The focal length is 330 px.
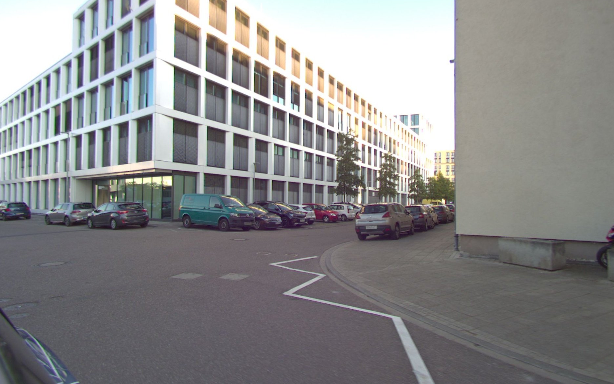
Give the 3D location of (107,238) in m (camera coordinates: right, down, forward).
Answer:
(-7.88, 1.80, 12.82)

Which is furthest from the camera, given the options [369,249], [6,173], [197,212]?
[6,173]

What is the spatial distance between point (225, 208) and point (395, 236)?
8.72 metres

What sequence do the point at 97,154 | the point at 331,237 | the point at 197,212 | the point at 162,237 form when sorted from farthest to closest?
the point at 97,154
the point at 197,212
the point at 331,237
the point at 162,237

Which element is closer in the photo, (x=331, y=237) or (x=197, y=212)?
(x=331, y=237)

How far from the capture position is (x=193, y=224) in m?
18.5

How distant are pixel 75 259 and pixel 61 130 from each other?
28.5m

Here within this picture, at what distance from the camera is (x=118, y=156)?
2373 cm

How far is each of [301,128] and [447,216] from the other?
17300 millimetres

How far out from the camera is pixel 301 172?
3500cm

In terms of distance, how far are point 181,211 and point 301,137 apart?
18.8m

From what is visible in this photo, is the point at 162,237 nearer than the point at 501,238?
No

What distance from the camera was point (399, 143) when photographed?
67.4 metres

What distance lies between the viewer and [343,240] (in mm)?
14584

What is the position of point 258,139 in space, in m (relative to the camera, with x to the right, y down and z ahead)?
(-4.33, -4.52, 29.10)

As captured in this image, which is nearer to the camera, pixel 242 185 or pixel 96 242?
pixel 96 242

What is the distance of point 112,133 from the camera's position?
23806 millimetres

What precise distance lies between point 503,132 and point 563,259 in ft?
11.0

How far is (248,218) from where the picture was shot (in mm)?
17161

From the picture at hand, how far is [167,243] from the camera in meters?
11.4

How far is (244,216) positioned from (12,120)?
43151 mm

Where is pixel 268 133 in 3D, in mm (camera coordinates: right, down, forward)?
(-3555, -5331, 30415)

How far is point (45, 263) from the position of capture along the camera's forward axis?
7541 mm
